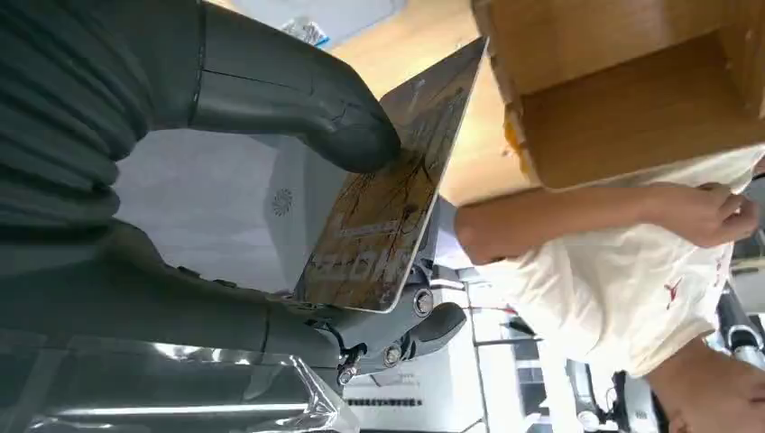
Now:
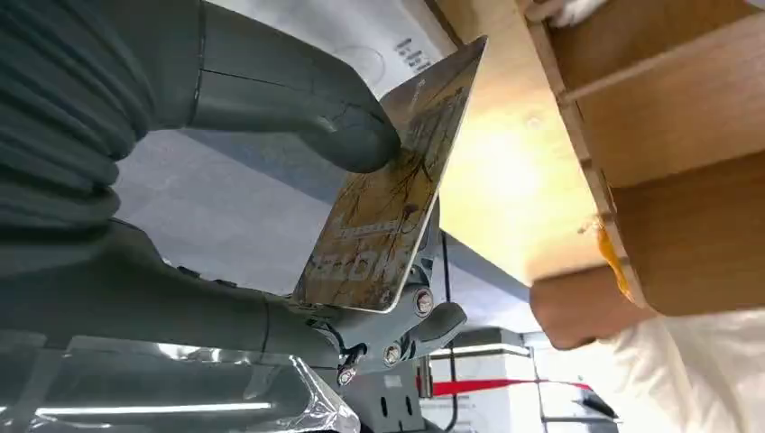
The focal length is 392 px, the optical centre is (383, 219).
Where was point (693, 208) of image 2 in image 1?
[576, 108]
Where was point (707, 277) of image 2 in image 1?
[581, 158]
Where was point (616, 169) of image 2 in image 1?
[523, 77]
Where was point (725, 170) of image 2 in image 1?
[600, 78]
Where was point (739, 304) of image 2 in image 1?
[599, 175]
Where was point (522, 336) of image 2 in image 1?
[458, 271]
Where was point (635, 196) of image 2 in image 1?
[537, 100]
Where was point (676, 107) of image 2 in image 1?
[566, 23]
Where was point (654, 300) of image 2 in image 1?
[545, 179]
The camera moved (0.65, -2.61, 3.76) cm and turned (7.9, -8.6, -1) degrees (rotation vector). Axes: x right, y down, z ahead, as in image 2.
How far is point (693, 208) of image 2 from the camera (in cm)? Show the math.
Match in image 1: (576, 108)
Lens distortion: small
Without the rotation = (576, 108) rotated by (-7.9, 8.6, 1) degrees = (650, 161)
Shift in y = 161 - 208 = -47 px
Pixels from centre = 161 - 219 = -58 px
Depth = (focal length · move down - pixels from centre · move ahead) / shift = (392 · (-2.61) - (-58) · 3.76) / (-47) = (-1023.12 - (-218.08)) / (-47) = -805.04 / (-47) = 17.1 cm
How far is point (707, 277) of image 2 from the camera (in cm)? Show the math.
Match in image 1: (581, 158)
Lens distortion: small
Without the rotation = (581, 158) rotated by (-7.9, 8.6, 1) degrees = (659, 214)
Shift in y = 214 - 277 = -63 px
Pixels from centre = 214 - 219 = -5 px
Depth = (focal length · move down - pixels from centre · move ahead) / shift = (392 · (-2.61) - (-5) · 3.76) / (-63) = (-1023.12 - (-18.8)) / (-63) = -1004.32 / (-63) = 15.9 cm
